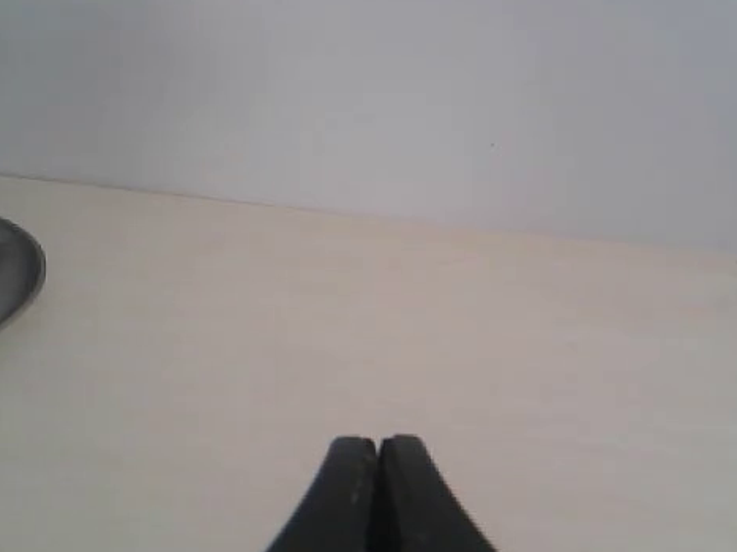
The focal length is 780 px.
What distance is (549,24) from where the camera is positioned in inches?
23.74

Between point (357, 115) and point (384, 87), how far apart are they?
3.3cm

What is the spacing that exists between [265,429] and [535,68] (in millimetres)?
369

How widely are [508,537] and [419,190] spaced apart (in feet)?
1.227

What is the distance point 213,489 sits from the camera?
38.3 centimetres

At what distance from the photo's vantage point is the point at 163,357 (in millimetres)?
477

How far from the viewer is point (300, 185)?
0.694 metres

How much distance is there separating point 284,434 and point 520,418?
13.6 cm

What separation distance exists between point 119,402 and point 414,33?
365 millimetres

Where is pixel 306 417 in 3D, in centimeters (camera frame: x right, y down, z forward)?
(-3.5, 8.0, 43.8)

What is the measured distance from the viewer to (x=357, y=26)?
24.38 inches

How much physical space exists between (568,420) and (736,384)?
0.426 feet

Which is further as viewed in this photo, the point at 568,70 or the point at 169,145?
the point at 169,145

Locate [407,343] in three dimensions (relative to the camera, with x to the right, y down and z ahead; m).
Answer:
(0.026, 0.045, 0.517)

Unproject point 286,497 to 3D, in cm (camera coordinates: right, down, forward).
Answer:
(-4.0, 10.9, 38.3)

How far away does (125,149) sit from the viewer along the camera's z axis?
27.29 inches

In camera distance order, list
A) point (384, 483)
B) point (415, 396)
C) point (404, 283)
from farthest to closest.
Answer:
point (404, 283) > point (415, 396) > point (384, 483)

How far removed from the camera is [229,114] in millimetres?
668

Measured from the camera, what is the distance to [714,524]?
1.274 feet

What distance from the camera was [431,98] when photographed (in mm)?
643

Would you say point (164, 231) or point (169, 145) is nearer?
point (164, 231)

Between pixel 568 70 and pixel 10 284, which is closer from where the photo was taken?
pixel 10 284

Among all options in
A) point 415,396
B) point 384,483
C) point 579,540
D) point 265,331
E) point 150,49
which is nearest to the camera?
point 384,483
